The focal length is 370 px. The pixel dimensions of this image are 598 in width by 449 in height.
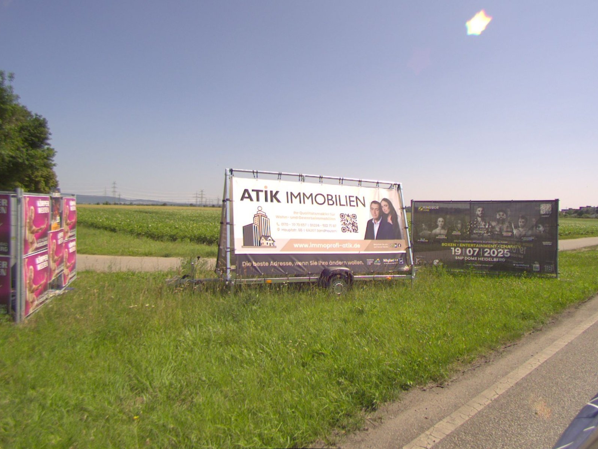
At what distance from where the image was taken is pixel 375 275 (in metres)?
7.02

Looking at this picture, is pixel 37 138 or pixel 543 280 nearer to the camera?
pixel 543 280

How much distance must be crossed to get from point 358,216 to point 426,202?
3.13m

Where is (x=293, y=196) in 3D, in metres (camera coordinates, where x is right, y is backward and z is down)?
(-0.10, -7.33, -0.53)

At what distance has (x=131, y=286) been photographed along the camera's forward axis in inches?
299

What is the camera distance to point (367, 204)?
310 inches

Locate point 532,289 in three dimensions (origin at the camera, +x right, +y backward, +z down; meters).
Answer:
(4.52, -7.18, 1.22)

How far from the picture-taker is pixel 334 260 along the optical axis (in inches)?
287

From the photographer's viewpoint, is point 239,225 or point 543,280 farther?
point 543,280

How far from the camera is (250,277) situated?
23.0 feet

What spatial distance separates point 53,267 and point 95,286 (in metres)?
1.12

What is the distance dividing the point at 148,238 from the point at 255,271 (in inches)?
559

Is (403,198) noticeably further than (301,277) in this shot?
Yes

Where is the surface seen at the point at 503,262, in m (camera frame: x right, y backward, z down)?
(5.19, -9.39, 0.93)

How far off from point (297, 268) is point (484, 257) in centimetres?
547

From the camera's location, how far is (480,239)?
955cm

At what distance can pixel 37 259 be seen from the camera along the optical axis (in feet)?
19.0

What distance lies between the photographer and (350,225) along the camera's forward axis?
758cm

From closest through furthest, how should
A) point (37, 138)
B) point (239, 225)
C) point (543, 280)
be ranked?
point (239, 225), point (543, 280), point (37, 138)

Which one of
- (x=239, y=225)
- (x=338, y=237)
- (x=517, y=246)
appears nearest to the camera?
(x=239, y=225)

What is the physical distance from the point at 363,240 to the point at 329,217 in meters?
0.86

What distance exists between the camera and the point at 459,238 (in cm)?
974

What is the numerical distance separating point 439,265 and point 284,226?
4.60 metres
